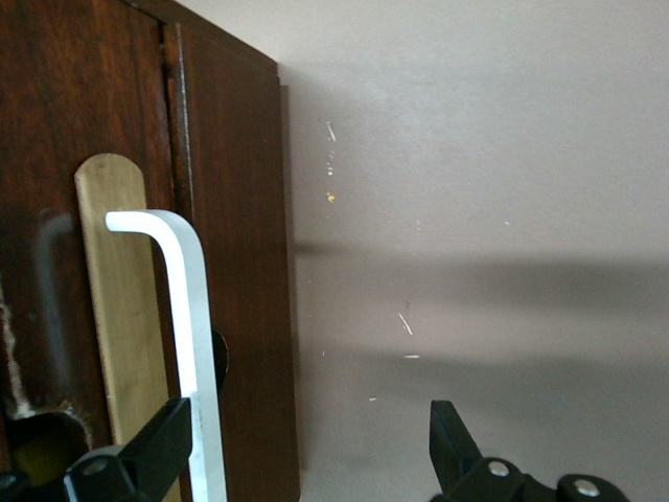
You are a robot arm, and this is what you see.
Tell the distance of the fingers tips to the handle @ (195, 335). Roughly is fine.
roughly 6 cm
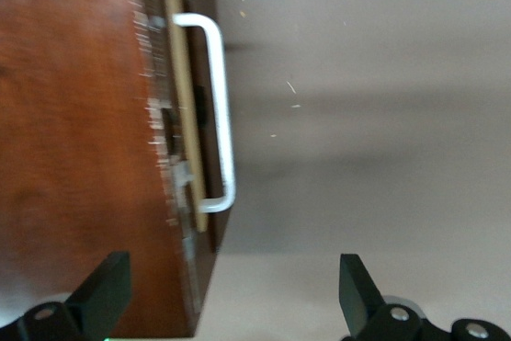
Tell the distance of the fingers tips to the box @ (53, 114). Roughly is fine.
roughly 16 cm
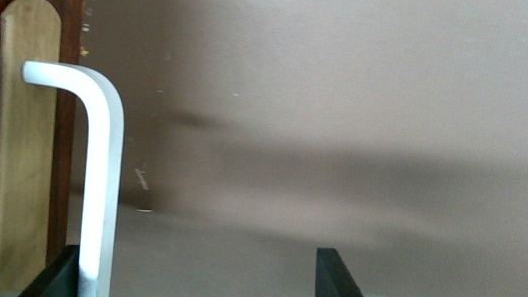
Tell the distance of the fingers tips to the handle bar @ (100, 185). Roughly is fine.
roughly 6 cm
